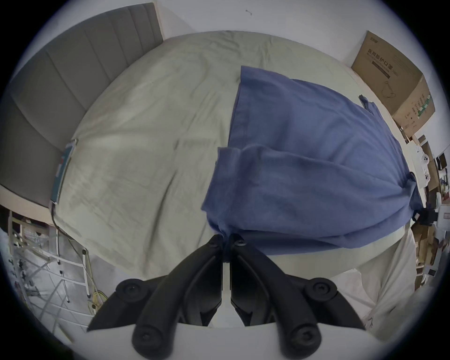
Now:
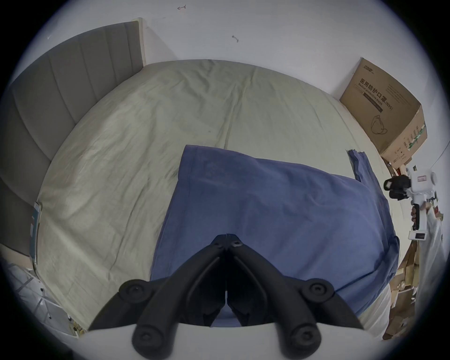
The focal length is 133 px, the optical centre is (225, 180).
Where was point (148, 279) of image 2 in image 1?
[222, 139]
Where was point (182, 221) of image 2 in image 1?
[248, 101]
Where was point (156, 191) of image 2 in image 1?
[223, 88]
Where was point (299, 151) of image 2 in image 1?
[318, 84]
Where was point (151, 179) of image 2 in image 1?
[216, 84]
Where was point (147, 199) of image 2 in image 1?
[215, 92]
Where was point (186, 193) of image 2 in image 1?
[247, 89]
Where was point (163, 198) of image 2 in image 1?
[229, 91]
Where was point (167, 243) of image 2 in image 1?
[239, 112]
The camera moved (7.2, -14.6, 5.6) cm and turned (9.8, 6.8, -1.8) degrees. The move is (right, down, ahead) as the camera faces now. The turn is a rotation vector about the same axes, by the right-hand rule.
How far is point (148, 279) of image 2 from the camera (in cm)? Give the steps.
Match in image 1: (222, 139)
Lens distortion: too large to triangulate
Estimated depth ≈ 11.6 cm
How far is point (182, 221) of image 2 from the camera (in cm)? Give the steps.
Match in image 1: (248, 101)
Lens distortion: too large to triangulate
Estimated depth ≈ 15.9 cm
